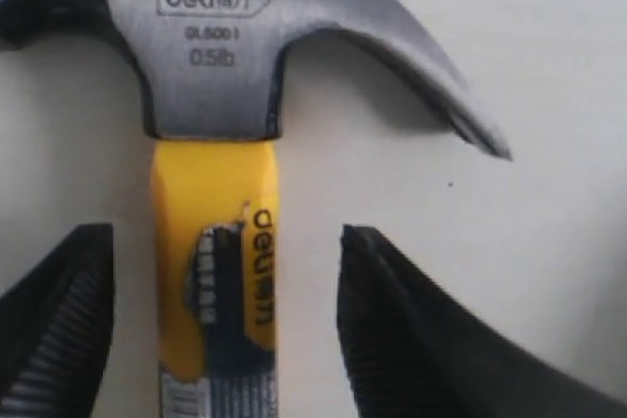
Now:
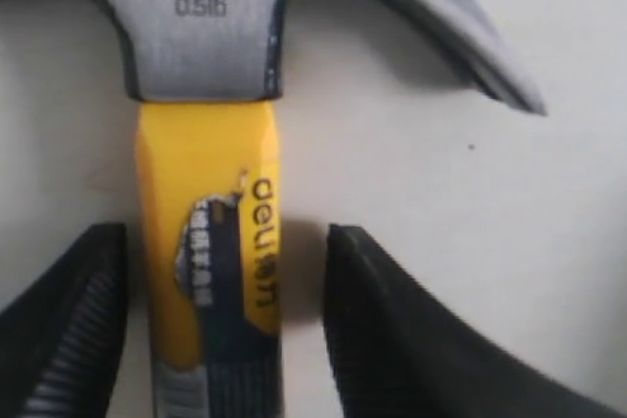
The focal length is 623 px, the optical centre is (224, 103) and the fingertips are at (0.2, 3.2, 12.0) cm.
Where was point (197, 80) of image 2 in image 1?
[207, 121]
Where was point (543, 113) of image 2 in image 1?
[509, 158]
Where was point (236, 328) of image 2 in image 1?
[237, 344]
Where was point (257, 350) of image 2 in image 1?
[255, 364]
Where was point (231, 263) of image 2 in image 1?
[234, 285]
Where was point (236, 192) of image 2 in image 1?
[239, 221]
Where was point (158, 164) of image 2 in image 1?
[170, 194]
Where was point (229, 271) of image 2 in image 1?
[231, 292]
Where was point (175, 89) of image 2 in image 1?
[188, 129]
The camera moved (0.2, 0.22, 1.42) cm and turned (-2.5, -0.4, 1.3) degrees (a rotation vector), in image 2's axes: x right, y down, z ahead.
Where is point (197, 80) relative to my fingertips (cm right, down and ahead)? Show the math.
Same point in image 1: (207, 121)
Lens distortion: small
With the camera's turn undone = (207, 121) rotated by (2.5, 0.4, -1.3) degrees = (211, 94)
Shift in x = 211 - 197 = 14 px
Pixels from centre = 211 - 224 = -13 px
Depth = (focal length · move right - pixels from centre · move ahead) / shift = (623 · 0.2 - (-13) · 1.42) / 14 = (124.6 - (-18.46)) / 14 = 143.06 / 14 = 10.2 cm
Right of the camera = (x - centre x) · depth / focal length = (197 - 224) · 10.2 / 623 = -0.4 cm
Down from the camera = (y - centre y) · depth / focal length = (80 - 103) · 10.2 / 623 = -0.4 cm
From the fingertips = (right, down, depth) - fingertips = (-0.4, -0.4, 10.2) - (0.2, 3.2, 12.0) = (-0.6, -3.6, -1.8) cm
Would the fingertips close on that exact spot? no
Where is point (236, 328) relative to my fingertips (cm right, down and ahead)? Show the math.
Same point in image 1: (237, 344)
Lens distortion: small
With the camera's turn undone = (237, 344) rotated by (2.5, 0.4, -1.3) degrees = (246, 313)
Shift in y = 313 - 328 = -15 px
Pixels from centre = 313 - 103 = 210 px
Depth = (focal length · move down - pixels from centre · move ahead) / shift = (623 · 0.22 - 210 · 1.42) / (-15) = (137.06 - 298.2) / (-15) = -161.14 / (-15) = 10.7 cm
Right of the camera = (x - centre x) · depth / focal length = (236 - 224) · 10.7 / 623 = 0.2 cm
Down from the camera = (y - centre y) · depth / focal length = (328 - 103) · 10.7 / 623 = 3.9 cm
From the fingertips = (right, down, depth) - fingertips = (0.2, 3.9, 10.7) - (0.2, 3.2, 12.0) = (0.0, 0.7, -1.3) cm
Would the fingertips close on that exact spot? yes
